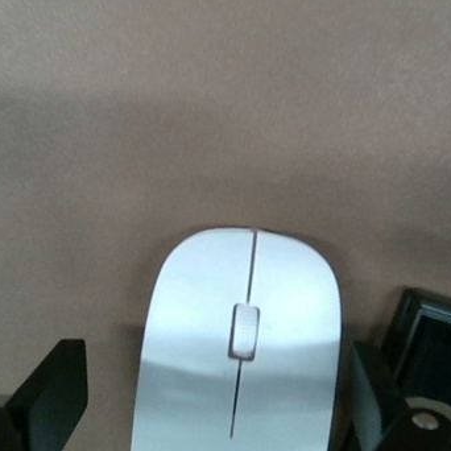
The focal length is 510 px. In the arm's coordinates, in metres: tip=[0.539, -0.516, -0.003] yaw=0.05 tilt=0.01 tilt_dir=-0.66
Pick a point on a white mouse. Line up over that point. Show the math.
White mouse: pixel (238, 363)
Spot straight below the gripper: (217, 375)
Gap right in the image ≈ 0.007 m
Gap up in the image ≈ 0.017 m
Image right, in the arm's axes = (cos(yaw), sin(yaw)) = (cos(0.05), sin(0.05)) = (0.999, 0.050)
Image up, in the arm's axes = (-sin(yaw), cos(yaw)) = (-0.050, 0.999)
Move = gap right * image right + gap up * image up = 0.007 * (0.999, 0.050) + 0.017 * (-0.050, 0.999) = (0.006, 0.017) m
Target = tip + move = (0.539, -0.516) + (0.006, 0.017) = (0.545, -0.499) m
Distance to move = sqrt(0.006^2 + 0.017^2) = 0.018 m
Lined up before moving (within 0.02 m)? 0.018 < 0.02, so yes
